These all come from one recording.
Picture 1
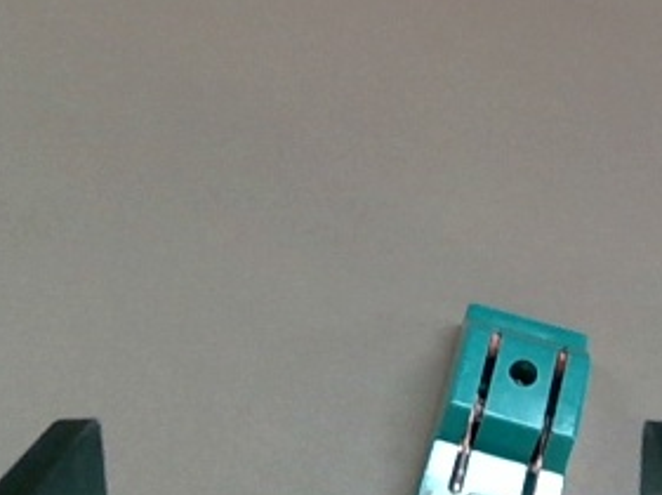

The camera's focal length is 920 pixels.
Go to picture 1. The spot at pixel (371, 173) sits 37.0 cm from the camera.
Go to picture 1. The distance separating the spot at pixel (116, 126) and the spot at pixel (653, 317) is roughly 22.7 cm.
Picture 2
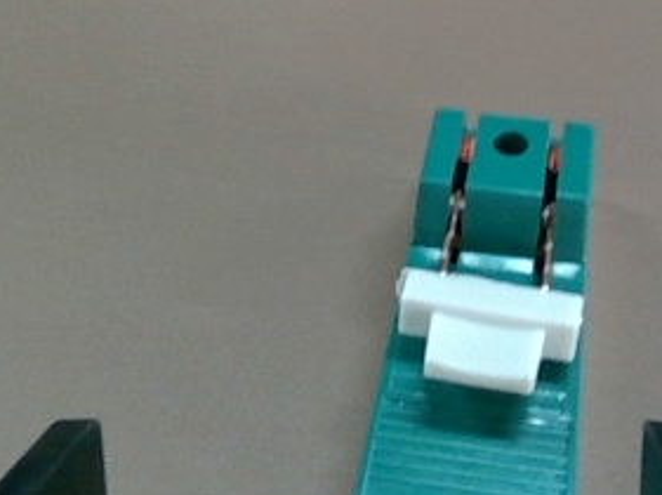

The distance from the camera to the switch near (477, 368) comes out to 18.0 cm.
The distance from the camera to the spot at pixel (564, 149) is 21.5 cm.
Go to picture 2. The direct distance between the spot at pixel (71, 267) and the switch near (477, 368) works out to 13.4 cm.
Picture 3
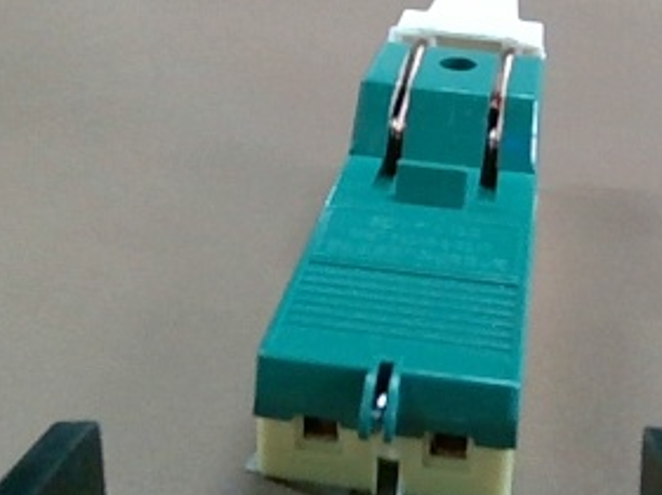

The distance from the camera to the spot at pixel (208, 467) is 17.0 cm.
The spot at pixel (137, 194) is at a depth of 25.4 cm.
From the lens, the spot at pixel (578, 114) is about 30.0 cm away.
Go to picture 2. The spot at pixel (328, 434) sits 22.5 cm from the camera.
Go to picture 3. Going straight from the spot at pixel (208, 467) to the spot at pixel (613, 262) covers 11.1 cm.
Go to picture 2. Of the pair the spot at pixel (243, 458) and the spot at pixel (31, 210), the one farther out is the spot at pixel (31, 210).
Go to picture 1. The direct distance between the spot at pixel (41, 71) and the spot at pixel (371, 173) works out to 14.7 cm.
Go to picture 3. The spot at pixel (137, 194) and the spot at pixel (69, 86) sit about 8.2 cm from each other.
